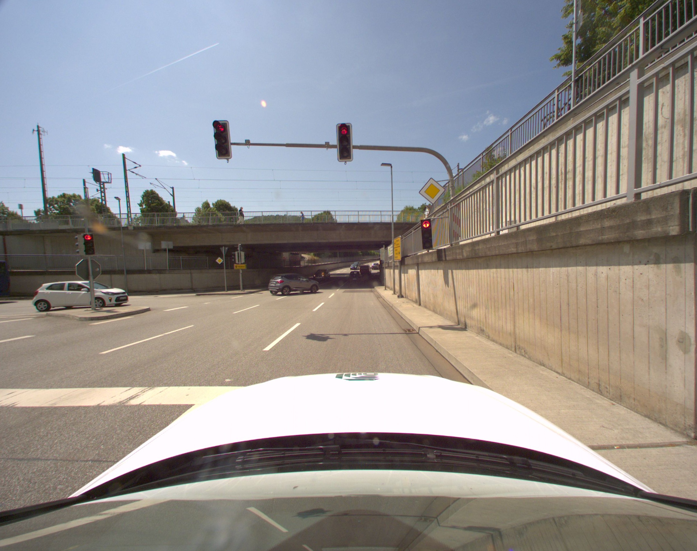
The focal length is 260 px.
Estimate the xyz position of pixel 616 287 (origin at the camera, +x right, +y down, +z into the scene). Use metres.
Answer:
(2.63, 0.13, 2.61)

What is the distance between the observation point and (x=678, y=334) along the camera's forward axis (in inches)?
83.7

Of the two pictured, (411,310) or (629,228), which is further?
(411,310)

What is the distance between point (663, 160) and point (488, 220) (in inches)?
120

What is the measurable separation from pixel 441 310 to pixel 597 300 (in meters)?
5.62

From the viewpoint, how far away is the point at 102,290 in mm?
14197

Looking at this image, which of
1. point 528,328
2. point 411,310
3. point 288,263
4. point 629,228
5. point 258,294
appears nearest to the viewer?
point 629,228

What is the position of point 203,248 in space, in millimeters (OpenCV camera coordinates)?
(-18002, -3072, 31434)

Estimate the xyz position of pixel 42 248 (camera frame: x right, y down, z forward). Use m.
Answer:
(-29.05, -2.33, 24.37)

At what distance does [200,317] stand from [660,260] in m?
11.5

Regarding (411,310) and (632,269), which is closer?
(632,269)

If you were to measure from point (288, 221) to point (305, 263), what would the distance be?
24.6 metres

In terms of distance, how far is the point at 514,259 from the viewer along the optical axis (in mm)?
4285

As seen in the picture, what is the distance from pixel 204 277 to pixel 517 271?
2910 cm

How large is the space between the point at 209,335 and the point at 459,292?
6549 mm

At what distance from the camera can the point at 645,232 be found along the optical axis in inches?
87.5

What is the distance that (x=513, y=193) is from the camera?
14.5 feet

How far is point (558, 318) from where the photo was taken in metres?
3.40

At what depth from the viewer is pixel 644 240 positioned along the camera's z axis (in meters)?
2.32

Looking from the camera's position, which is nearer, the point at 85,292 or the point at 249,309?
the point at 249,309

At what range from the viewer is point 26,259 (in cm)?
2376

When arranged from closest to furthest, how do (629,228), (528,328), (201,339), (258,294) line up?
(629,228)
(528,328)
(201,339)
(258,294)

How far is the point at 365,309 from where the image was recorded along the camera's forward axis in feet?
37.0
